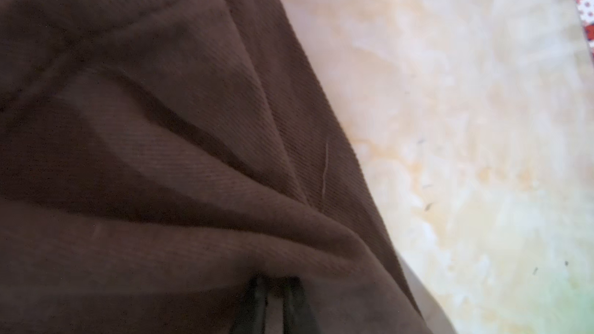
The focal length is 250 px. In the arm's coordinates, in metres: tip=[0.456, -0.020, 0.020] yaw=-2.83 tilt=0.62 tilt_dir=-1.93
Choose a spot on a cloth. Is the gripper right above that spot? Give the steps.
Cloth: pixel (70, 63)
Going straight down, the gripper lands at: (273, 289)
Gap right in the picture ~ -0.062 m
Gap up in the picture ~ 0.074 m
Picture right, in the arm's axes = (cos(yaw), sin(yaw)) = (cos(-2.83), sin(-2.83)) = (-0.952, -0.307)
Picture up, in the arm's axes = (-sin(yaw), cos(yaw)) = (0.307, -0.952)
Move = gap right * picture right + gap up * picture up = -0.062 * (-0.952, -0.307) + 0.074 * (0.307, -0.952) = (0.082, -0.051) m
Goal = tip + move = (0.456, -0.020) + (0.082, -0.051) = (0.538, -0.071) m
Length of the move = sqrt(0.082**2 + (-0.051)**2) = 0.097 m
Lined up (within 0.02 m)? 0.097 >= 0.02, so no
